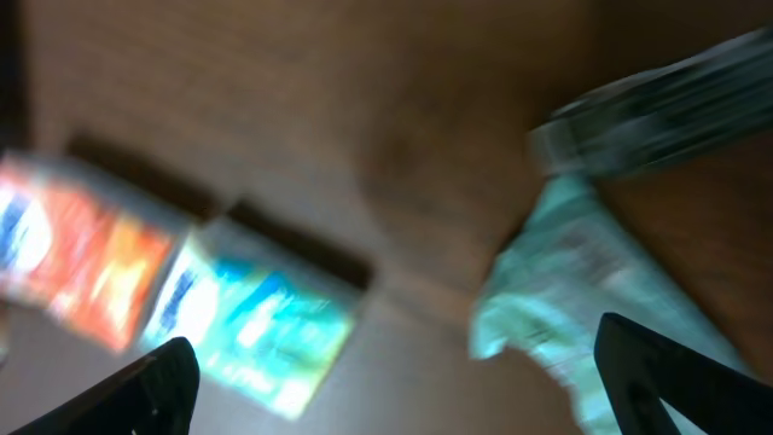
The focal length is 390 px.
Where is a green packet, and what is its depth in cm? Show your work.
Pixel: (263, 326)
Opposite edges: (164, 283), (330, 365)
Span in the image = √((330 − 164)² + (365 − 283)²) = 185 px
Real span ≈ 7.0 cm
Depth = focal length × real span / span in the image = 390 × 7.0 / 185 = 14.8 cm
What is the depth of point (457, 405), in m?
0.184
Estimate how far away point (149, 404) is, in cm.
7.6
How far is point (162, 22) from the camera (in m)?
0.159
